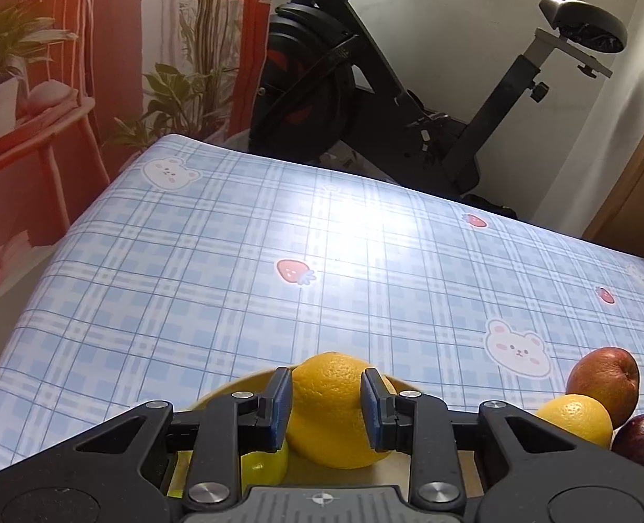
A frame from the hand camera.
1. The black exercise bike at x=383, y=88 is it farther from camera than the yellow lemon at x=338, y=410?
Yes.
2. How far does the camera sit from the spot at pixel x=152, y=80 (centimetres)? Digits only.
66.5
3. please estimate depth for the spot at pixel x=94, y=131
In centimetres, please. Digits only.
60.3
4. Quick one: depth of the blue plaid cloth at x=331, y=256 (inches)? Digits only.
12.4
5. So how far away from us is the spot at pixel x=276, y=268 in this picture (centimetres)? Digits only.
29.5
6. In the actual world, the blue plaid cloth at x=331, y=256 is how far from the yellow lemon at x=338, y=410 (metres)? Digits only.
0.168
